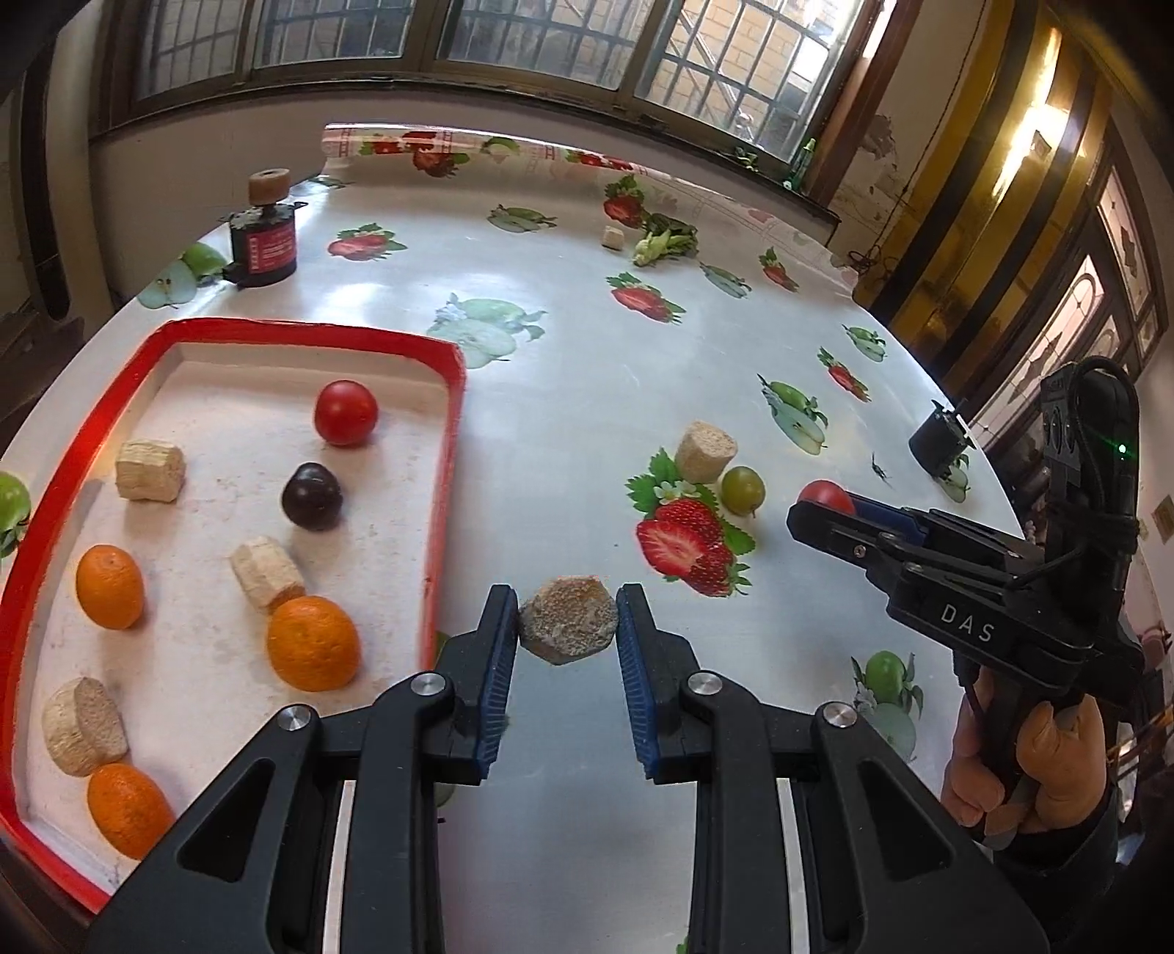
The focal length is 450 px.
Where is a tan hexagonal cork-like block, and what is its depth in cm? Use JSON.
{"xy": [567, 621], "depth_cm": 11.6}
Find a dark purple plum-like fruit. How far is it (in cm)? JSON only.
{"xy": [312, 497], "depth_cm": 16.3}
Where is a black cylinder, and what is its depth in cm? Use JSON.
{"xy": [940, 445], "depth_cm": 36.0}
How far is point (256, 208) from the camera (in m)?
0.255
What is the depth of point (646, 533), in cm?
22.6
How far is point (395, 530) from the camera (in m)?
0.187
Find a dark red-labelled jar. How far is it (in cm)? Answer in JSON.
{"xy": [263, 246], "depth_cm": 25.2}
